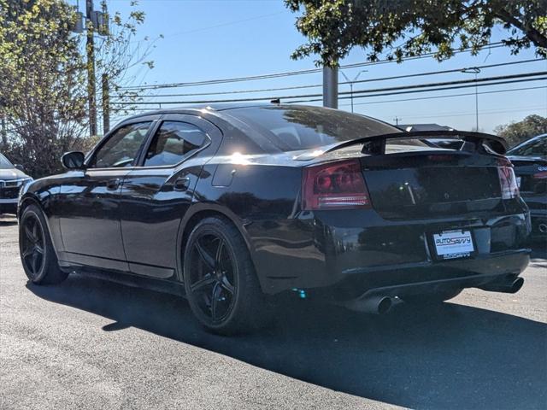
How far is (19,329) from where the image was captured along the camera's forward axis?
15.5 ft

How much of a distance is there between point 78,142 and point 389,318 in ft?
54.1

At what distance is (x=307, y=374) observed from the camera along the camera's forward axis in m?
3.69

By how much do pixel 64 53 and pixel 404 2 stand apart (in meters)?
11.6

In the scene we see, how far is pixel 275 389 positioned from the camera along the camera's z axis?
3490mm

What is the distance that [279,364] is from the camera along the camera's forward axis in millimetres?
3877

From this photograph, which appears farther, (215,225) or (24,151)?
(24,151)

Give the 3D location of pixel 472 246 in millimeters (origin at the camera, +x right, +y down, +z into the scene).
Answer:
(1241, 259, 4125)

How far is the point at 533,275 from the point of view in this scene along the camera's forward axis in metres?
6.59

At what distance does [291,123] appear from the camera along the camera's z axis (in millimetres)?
4742

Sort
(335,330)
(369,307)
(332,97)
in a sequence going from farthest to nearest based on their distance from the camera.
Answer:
(332,97) > (335,330) > (369,307)

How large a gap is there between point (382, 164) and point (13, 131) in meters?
17.3

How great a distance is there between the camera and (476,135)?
4.51 metres

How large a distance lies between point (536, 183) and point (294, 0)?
21.5 ft

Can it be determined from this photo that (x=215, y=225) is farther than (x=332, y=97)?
No

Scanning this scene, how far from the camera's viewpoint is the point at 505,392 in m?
3.38

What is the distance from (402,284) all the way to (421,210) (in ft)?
1.58

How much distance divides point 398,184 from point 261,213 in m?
0.86

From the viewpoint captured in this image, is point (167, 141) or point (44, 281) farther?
point (44, 281)

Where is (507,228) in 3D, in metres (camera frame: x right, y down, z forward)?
(1.54, 0.15, 4.34)

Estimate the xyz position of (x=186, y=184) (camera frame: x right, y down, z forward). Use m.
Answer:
(-0.60, -0.15, 4.58)

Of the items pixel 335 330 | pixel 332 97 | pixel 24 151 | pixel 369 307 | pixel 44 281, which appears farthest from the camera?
pixel 24 151

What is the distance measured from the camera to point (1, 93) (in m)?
18.1
